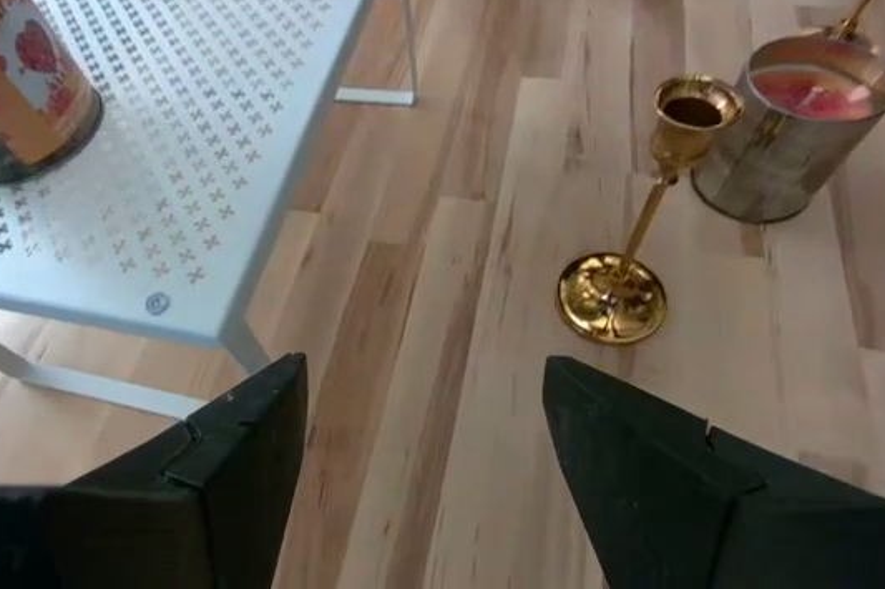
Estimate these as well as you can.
<question>Quick check: is the gold holder located at 611,291 left or right of the hand in the frame?</question>
<answer>right</answer>
<question>gripper close to the candle jar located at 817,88: should it move right or left to back off?</question>
<answer>left</answer>
<question>The direction from the gold holder located at 611,291 to the candle jar in the image: down or up?</question>
<answer>up</answer>
